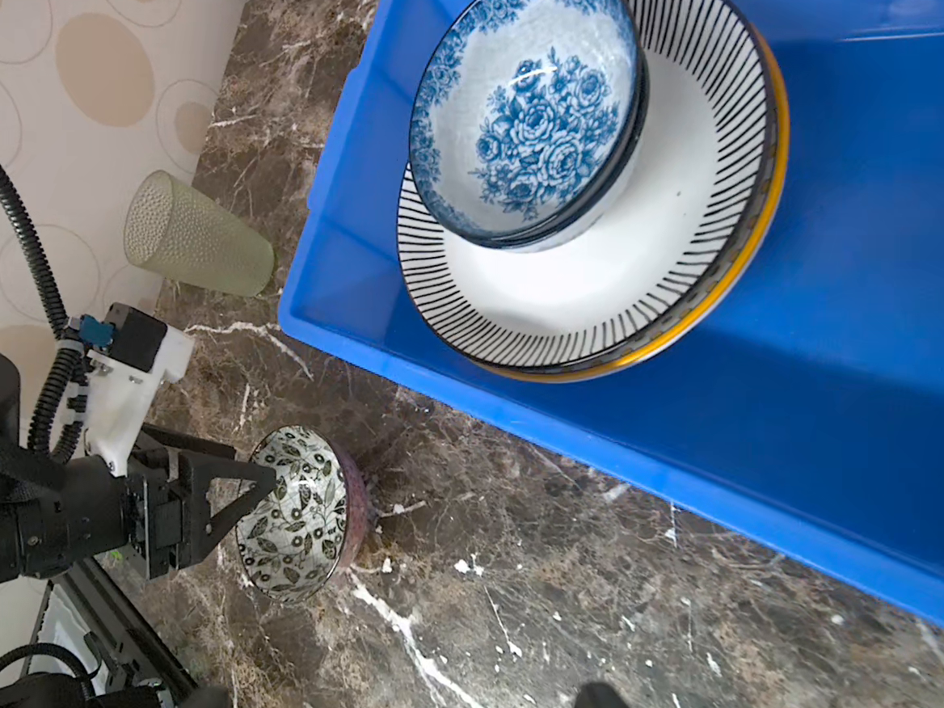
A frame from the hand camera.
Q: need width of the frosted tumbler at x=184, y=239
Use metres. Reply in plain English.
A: The frosted tumbler at x=184, y=239 is roughly 0.070 metres across.
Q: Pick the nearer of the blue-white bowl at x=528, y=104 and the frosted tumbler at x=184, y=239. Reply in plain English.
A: Looking at the blue-white bowl at x=528, y=104 and the frosted tumbler at x=184, y=239, the camera sits closer to the blue-white bowl.
